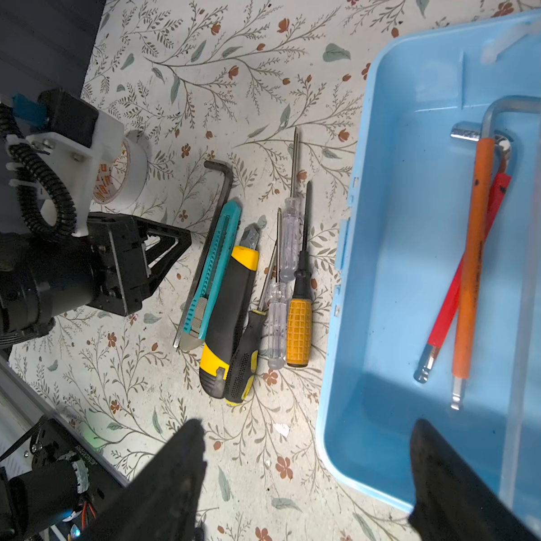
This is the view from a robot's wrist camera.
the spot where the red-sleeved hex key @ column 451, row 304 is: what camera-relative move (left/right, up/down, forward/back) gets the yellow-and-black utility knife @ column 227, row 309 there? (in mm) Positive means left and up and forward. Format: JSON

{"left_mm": -187, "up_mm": 15, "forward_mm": -83}

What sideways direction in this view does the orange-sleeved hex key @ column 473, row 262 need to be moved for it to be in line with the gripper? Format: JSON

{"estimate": "left"}

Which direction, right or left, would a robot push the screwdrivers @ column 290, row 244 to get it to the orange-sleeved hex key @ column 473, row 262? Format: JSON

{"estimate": "right"}

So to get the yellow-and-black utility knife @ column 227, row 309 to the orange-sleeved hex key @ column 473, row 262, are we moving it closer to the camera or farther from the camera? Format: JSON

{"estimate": "closer"}

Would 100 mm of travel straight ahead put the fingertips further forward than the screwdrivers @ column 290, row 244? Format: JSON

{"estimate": false}

